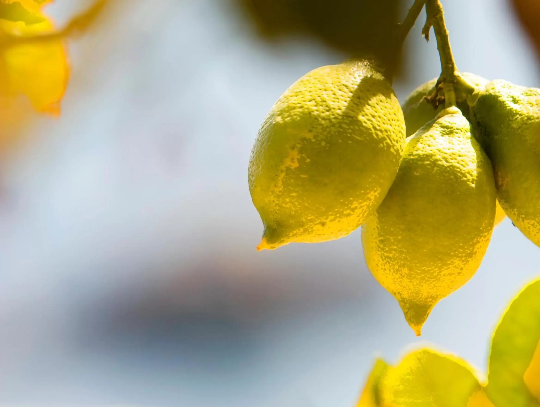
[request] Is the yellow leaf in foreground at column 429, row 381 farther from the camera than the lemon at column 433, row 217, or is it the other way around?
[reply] The yellow leaf in foreground.
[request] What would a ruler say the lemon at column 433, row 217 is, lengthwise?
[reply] 84 mm.
